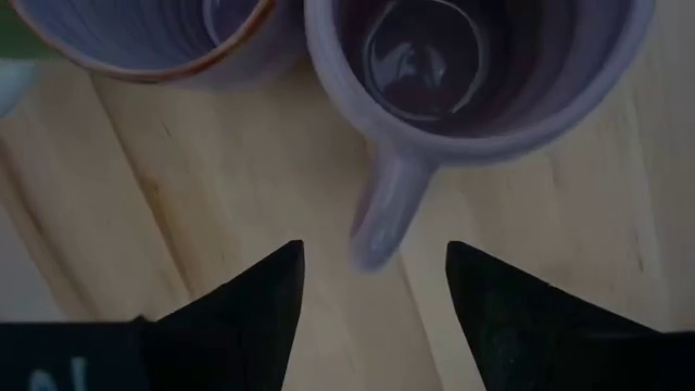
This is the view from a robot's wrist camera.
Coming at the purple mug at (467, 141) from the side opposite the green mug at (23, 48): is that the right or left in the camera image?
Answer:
right
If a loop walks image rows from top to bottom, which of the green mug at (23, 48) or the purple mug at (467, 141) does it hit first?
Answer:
the green mug
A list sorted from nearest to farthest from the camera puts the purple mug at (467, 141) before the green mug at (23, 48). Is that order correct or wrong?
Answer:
correct
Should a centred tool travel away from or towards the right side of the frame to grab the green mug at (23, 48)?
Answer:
away from
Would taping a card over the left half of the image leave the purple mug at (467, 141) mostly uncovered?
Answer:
yes
